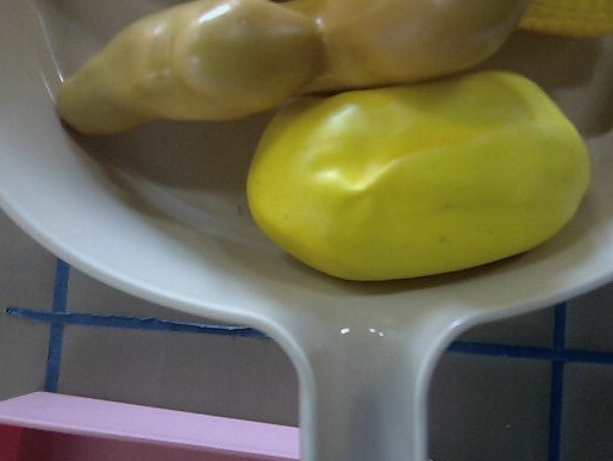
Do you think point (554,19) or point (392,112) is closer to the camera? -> Point (392,112)
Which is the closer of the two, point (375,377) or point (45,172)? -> Point (375,377)
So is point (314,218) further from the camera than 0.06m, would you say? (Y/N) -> Y
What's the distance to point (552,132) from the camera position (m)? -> 0.135m
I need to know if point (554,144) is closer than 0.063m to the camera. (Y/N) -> N
